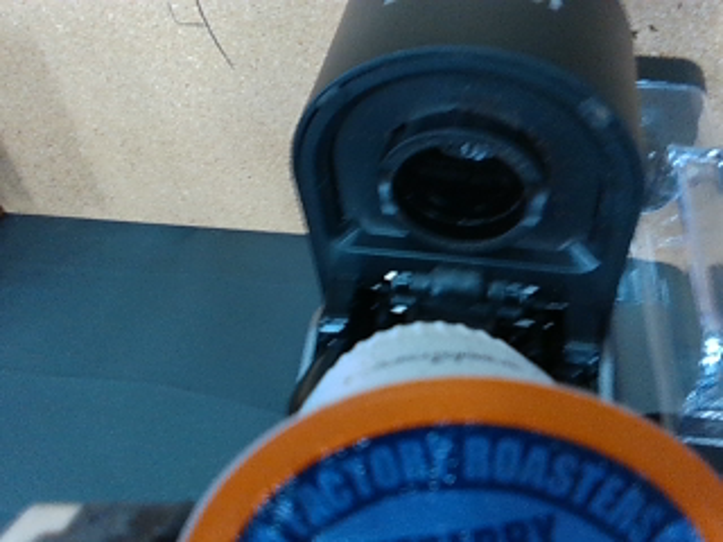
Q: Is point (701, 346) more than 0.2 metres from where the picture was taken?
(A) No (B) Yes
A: B
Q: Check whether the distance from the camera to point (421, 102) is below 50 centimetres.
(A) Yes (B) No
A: A
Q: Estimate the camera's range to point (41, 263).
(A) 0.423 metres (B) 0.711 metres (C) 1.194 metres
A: B
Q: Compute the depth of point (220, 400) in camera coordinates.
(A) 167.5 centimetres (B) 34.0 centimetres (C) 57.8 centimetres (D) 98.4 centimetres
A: C
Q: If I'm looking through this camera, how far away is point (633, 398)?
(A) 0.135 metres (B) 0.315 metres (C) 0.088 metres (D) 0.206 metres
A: B
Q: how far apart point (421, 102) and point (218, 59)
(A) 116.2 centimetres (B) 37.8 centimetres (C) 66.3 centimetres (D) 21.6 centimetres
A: B
